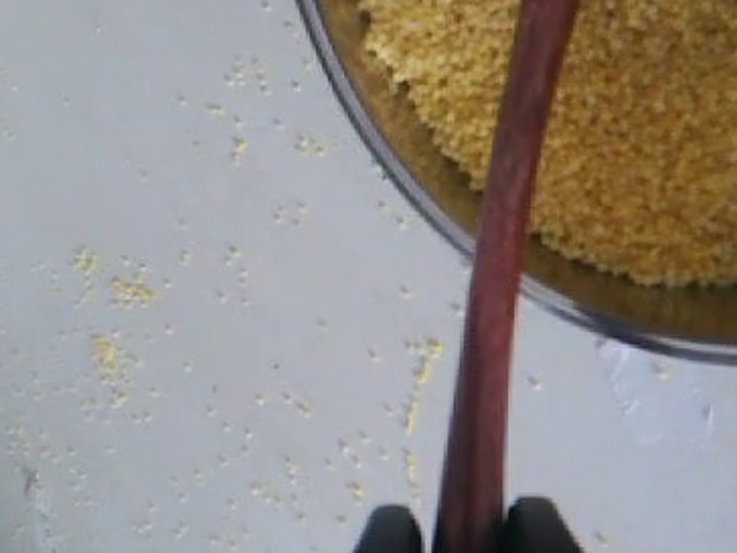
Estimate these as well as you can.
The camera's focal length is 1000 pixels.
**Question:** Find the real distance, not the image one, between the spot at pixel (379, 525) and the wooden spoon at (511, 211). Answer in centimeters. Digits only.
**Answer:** 3.9

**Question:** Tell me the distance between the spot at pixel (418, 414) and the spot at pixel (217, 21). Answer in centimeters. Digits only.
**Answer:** 11.6

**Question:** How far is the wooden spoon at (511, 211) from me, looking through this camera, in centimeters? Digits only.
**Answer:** 11.0

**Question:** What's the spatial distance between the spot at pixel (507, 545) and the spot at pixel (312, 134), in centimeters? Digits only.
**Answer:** 15.9

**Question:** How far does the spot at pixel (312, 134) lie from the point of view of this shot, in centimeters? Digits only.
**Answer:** 25.2

